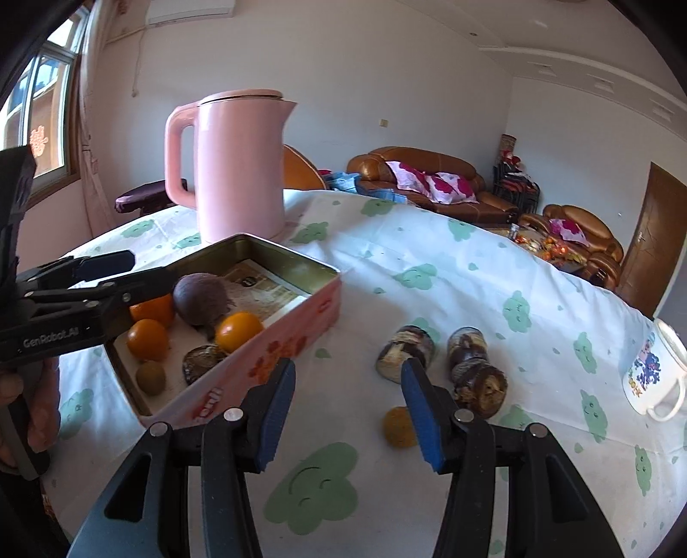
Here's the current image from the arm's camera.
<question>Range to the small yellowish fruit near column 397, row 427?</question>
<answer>about 148 millimeters</answer>
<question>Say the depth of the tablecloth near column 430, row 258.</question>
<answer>about 351 millimeters</answer>
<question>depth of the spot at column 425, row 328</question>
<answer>about 254 millimeters</answer>
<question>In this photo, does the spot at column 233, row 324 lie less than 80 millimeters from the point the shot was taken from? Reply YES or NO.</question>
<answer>NO</answer>
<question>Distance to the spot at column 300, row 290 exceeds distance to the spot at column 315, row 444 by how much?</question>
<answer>about 131 millimeters</answer>
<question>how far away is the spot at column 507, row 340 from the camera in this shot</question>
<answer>about 250 millimeters</answer>
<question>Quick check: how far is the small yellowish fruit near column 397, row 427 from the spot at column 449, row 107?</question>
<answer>about 3797 millimeters</answer>
